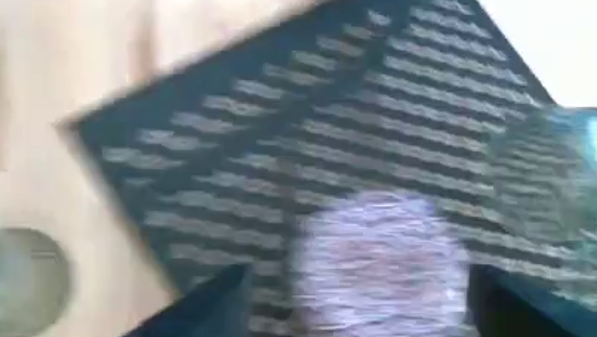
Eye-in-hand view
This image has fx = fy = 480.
(1) Give the depth of the mottled purple holder at pixel x=378, y=266 relative to the camera. In inches, please.
Solution: About 6.3 in
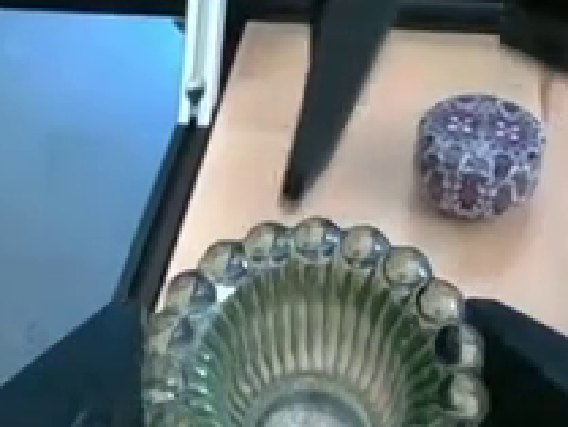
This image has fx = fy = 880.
(2) Give the depth of the surface at x=216, y=210 relative to the camera. In inches, please.
Solution: About 18.2 in
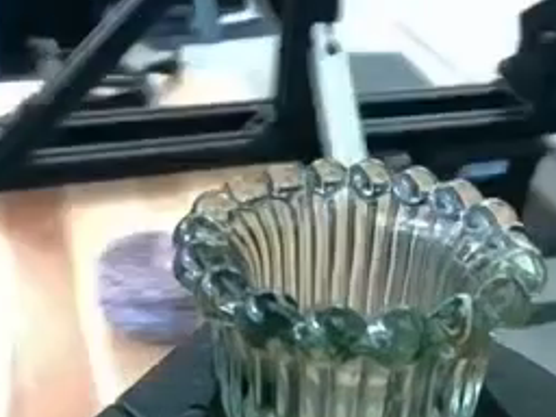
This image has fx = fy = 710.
(3) Give the depth of the surface at x=7, y=146 relative to the camera. In inches, please.
Solution: About 18.3 in
